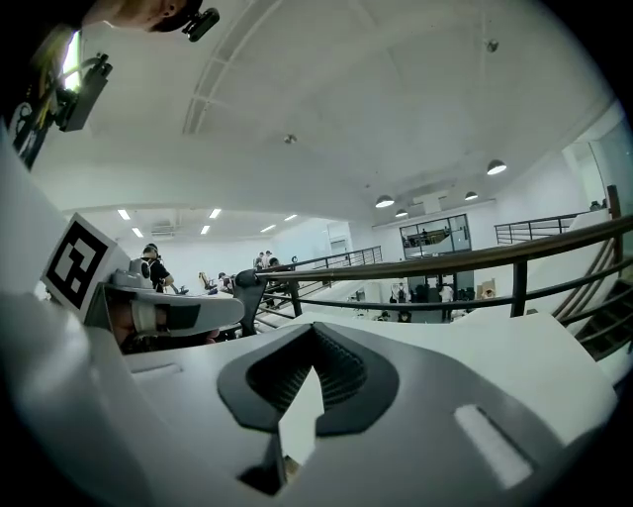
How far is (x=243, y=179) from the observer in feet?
7.918

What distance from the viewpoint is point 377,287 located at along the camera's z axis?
808.8cm

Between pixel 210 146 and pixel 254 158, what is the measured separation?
848 millimetres

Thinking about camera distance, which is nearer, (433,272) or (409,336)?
(409,336)

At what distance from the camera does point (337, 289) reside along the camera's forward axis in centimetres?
423.0

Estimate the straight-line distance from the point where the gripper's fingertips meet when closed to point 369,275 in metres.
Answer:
0.740

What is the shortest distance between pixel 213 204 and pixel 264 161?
132.5 centimetres

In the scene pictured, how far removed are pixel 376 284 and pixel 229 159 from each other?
846.9 centimetres

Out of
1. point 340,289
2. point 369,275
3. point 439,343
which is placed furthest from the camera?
point 340,289

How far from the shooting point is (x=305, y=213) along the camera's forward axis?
3641 mm

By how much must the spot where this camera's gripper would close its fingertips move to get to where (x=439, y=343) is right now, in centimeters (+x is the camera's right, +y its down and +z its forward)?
(43.2, 26.2, 27.7)

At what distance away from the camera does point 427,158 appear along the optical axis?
3344mm

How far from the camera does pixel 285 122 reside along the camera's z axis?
208.2 centimetres

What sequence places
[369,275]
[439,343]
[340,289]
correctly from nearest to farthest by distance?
[439,343] < [369,275] < [340,289]

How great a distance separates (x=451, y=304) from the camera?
22.23 inches

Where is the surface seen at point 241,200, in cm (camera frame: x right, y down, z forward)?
(-134.6, -92.5, 244.3)

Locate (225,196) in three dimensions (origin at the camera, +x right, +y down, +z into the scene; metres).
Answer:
(-1.547, -0.935, 2.206)

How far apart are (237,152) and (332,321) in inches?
119.01

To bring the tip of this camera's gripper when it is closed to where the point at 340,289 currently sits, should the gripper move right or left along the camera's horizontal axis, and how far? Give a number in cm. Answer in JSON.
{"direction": "right", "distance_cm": 71.3}

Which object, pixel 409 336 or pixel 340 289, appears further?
pixel 340 289

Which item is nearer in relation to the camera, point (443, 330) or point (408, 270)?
point (443, 330)

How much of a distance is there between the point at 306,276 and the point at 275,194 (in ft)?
8.076

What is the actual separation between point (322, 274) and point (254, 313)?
747 mm

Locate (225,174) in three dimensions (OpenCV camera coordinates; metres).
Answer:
(-1.565, -1.318, 2.150)

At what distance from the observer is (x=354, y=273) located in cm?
83.4

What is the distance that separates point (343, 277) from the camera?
88.7cm
